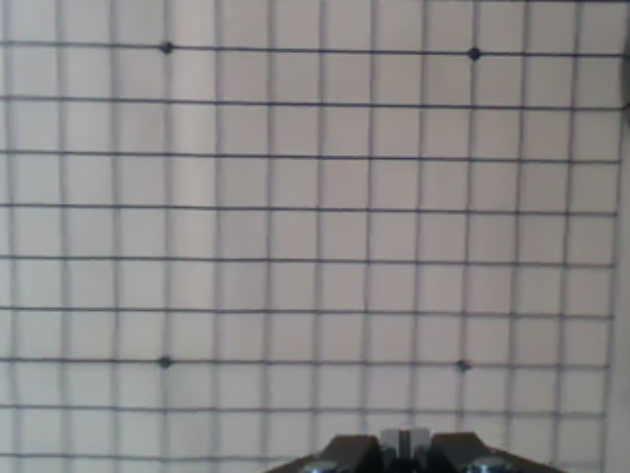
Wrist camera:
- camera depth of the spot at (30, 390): 42.2cm
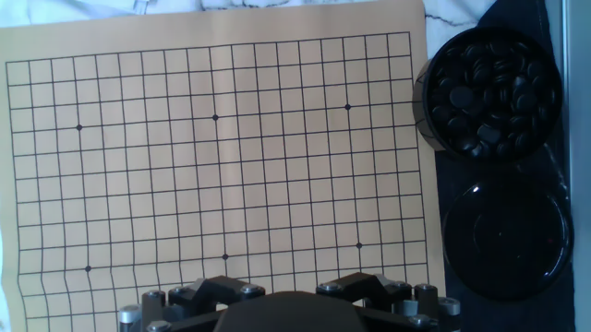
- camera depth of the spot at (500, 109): 38.8cm
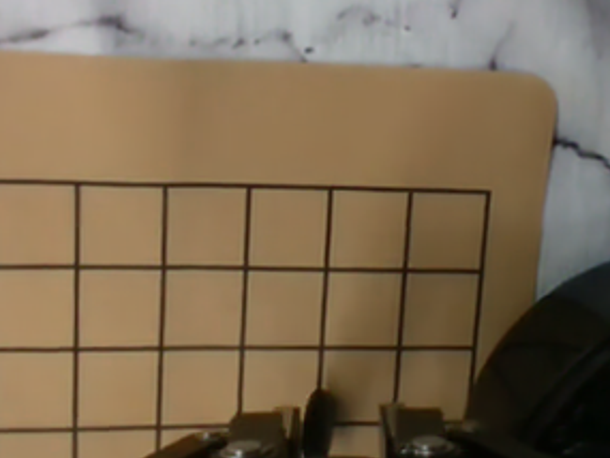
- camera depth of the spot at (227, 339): 27.6cm
